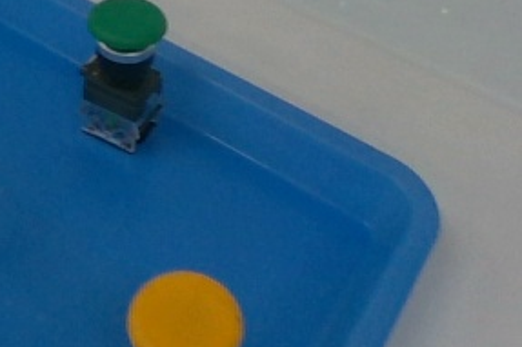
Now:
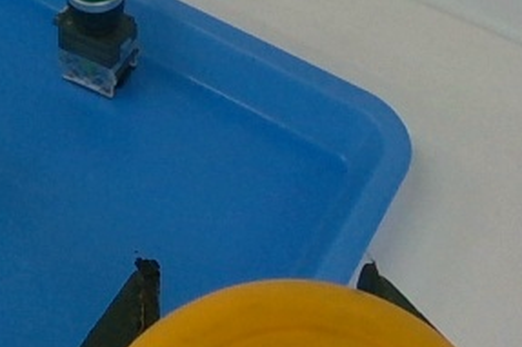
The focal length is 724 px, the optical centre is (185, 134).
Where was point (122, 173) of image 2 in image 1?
[142, 229]
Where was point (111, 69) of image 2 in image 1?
[135, 123]
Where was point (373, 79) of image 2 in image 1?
[393, 147]
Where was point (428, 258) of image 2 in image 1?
[455, 331]
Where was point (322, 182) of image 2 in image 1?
[346, 248]
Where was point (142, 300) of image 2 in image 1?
on the gripper
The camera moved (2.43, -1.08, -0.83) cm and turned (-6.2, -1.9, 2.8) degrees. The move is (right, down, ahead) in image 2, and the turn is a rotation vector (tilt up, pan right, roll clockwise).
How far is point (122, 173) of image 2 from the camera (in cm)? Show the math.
Same point in image 1: (142, 229)
Lens distortion: small
Without the rotation = (142, 229) rotated by (6.2, 1.9, -2.8) degrees = (169, 151)
Parallax in x = 169 - 122 = 47 px
Pixels from centre = 169 - 185 = -16 px
Depth = (focal length · move right - pixels from centre · move ahead) / parallax = (724 · 2.43 - (-16) · (-0.83)) / 47 = (1759.32 - 13.28) / 47 = 1746.04 / 47 = 37.1 cm
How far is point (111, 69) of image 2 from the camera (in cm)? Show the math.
Same point in image 1: (135, 123)
Lens distortion: small
Without the rotation = (135, 123) rotated by (6.2, 1.9, -2.8) degrees = (156, 46)
Parallax in x = 156 - 111 = 45 px
Pixels from centre = 156 - 185 = -29 px
Depth = (focal length · move right - pixels from centre · move ahead) / parallax = (724 · 2.43 - (-29) · (-0.83)) / 45 = (1759.32 - 24.07) / 45 = 1735.25 / 45 = 38.6 cm
